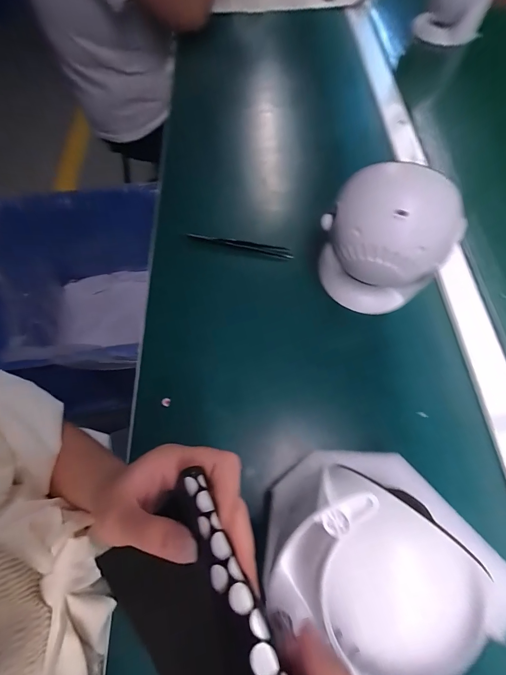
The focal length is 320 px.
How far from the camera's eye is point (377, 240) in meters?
0.29

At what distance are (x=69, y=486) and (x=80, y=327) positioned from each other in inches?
30.13

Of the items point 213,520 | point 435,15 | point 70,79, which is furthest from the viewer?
point 70,79

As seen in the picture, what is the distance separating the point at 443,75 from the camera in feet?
2.33

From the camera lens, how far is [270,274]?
400 millimetres

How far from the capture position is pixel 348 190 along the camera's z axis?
314 millimetres

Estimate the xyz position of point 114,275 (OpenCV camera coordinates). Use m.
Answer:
(-0.384, -0.170, 0.901)

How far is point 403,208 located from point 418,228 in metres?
0.02

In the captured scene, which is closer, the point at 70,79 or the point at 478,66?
the point at 478,66

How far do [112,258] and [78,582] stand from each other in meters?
0.75

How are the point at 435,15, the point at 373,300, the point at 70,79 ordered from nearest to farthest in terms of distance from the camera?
1. the point at 373,300
2. the point at 435,15
3. the point at 70,79

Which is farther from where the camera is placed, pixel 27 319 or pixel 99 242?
pixel 99 242

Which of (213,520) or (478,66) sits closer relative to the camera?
(213,520)

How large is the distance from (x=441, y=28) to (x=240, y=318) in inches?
28.58

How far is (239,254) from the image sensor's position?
0.41m

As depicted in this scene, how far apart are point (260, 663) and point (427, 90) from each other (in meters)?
0.98

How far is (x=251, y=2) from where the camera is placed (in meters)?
0.73

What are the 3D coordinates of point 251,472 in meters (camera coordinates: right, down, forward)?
(-0.002, 0.160, 0.379)

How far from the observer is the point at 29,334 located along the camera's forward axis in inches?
27.84

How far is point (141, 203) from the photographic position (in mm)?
723

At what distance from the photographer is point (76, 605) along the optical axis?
217 mm

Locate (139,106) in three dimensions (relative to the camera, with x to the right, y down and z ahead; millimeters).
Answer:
(-277, -561, 805)

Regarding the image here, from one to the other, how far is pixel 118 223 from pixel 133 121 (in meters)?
0.28
